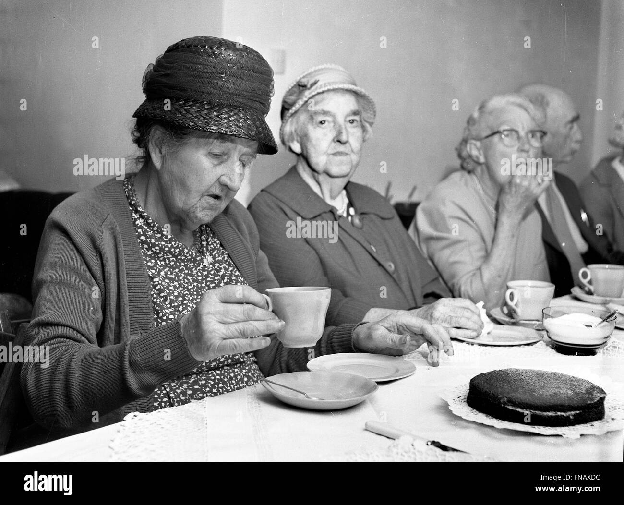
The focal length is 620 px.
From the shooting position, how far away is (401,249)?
2.42 metres

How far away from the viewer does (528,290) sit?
175cm

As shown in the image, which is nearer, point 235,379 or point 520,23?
point 235,379

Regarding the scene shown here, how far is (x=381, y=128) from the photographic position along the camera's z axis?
286 centimetres

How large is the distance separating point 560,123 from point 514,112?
0.64m

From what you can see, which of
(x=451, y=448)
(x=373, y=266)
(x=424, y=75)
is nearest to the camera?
(x=451, y=448)

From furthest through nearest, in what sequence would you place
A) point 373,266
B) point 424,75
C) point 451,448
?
point 424,75, point 373,266, point 451,448

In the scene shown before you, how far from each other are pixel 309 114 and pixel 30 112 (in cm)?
95

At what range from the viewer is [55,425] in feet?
4.24

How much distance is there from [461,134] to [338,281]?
1.35 meters

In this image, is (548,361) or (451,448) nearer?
(451,448)

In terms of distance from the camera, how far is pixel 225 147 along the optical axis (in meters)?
1.45

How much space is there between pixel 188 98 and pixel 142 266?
401mm

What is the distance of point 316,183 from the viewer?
7.55ft

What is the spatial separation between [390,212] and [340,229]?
317 millimetres

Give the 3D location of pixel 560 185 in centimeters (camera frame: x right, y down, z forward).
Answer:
(135, -37, 336)

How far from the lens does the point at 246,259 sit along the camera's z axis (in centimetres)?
165

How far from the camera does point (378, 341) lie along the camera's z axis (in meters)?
1.43

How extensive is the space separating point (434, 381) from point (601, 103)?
2.92 metres

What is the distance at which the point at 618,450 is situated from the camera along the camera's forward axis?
0.89m

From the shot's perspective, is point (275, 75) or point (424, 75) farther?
point (424, 75)

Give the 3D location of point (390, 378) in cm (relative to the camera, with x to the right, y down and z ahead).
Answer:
(15, 24, 119)

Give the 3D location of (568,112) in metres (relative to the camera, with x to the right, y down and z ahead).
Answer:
(1.43, -0.78, 3.44)
